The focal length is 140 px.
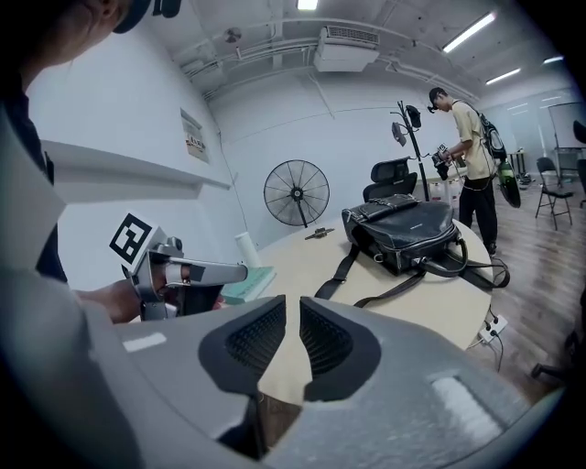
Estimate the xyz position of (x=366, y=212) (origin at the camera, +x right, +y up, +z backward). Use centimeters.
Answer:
(22.3, 6.0, -38.8)

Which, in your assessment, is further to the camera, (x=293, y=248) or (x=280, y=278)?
(x=293, y=248)

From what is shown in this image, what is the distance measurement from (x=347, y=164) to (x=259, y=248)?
1.71m

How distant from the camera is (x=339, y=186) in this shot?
1802mm

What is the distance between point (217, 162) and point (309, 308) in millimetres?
1949

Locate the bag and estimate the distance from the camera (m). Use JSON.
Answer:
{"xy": [403, 230], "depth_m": 0.276}

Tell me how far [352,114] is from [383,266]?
8.080 ft

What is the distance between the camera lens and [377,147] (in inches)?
68.66

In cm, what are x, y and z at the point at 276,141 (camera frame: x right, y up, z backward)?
(-22.3, 125.1, -171.4)

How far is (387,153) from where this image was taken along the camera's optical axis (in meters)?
1.75

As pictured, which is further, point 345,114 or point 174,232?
point 345,114

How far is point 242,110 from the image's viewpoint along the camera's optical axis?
5.341 ft

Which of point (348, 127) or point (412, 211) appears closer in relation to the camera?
point (412, 211)

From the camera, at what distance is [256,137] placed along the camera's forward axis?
66.91 inches

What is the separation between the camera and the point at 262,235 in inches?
72.41

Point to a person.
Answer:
(467, 138)

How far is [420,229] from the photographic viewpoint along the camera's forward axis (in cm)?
25.8

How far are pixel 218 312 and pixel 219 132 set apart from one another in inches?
96.18

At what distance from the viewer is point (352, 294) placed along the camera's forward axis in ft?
0.88
